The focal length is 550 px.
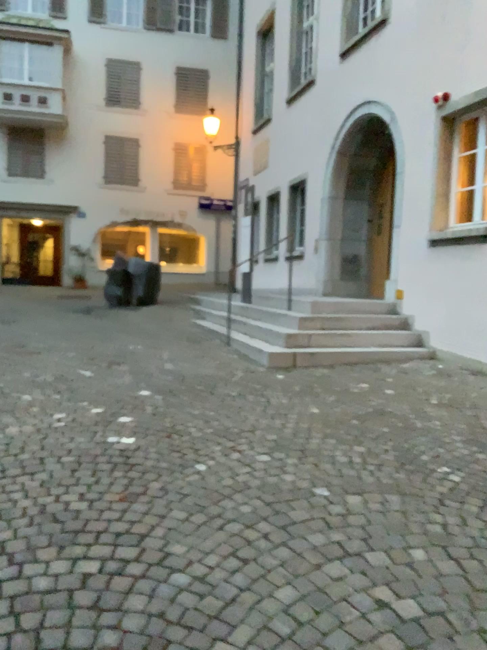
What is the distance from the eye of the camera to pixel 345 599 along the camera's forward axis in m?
2.08

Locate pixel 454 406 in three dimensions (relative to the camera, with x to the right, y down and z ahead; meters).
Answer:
(1.73, 0.72, 4.47)

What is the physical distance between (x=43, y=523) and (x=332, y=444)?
1875mm

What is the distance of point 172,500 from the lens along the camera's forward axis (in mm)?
2814

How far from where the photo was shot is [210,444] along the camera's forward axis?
3.59 metres

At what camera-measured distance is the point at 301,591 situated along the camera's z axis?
6.96 ft

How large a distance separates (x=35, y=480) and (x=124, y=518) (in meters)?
0.69

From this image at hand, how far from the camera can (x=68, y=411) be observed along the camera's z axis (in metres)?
4.15

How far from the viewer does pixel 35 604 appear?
6.56 ft

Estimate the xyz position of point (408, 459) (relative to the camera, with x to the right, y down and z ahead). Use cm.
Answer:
(103, 88, 340)

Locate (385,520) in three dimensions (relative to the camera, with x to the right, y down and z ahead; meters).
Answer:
(0.70, 0.98, 2.65)

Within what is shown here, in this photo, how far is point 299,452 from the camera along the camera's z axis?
3.49 meters

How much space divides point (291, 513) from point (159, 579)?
31.1 inches

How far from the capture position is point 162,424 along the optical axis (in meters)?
3.94

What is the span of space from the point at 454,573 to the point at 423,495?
0.70 metres

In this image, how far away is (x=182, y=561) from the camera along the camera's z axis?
230 cm
